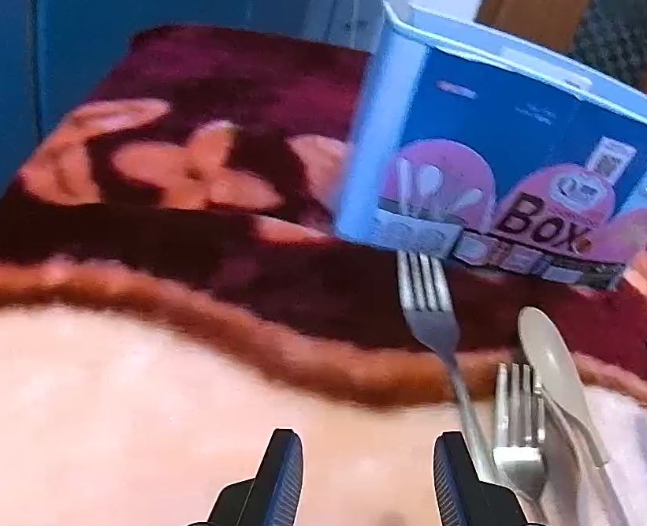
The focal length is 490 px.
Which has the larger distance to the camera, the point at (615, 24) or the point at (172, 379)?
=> point at (615, 24)
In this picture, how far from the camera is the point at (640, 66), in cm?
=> 115.8
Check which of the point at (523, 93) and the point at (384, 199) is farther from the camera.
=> point at (384, 199)
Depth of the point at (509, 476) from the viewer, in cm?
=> 16.0
